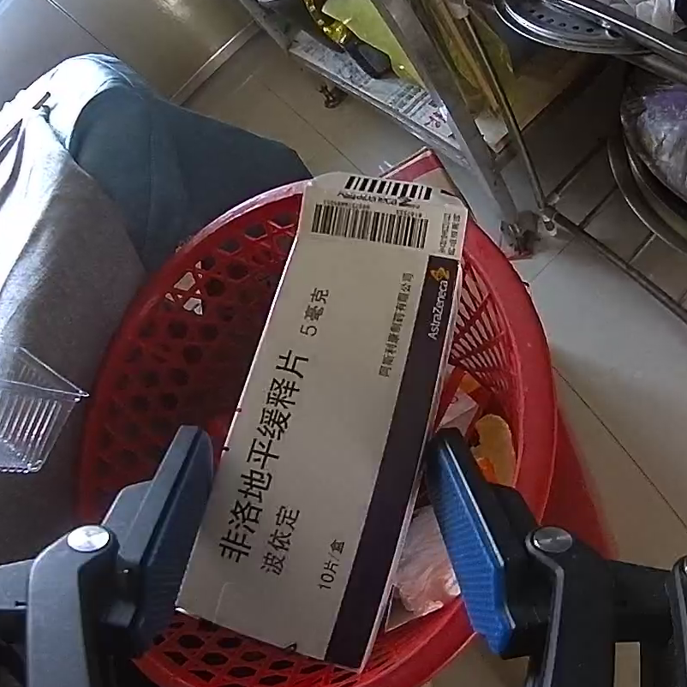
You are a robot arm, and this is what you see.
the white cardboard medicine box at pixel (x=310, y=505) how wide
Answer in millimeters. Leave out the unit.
45
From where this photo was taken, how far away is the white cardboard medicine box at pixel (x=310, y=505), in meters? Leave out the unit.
0.11
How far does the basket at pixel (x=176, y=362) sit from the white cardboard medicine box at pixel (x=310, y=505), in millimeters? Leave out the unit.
201
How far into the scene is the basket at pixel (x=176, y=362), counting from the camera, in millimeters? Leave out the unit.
296
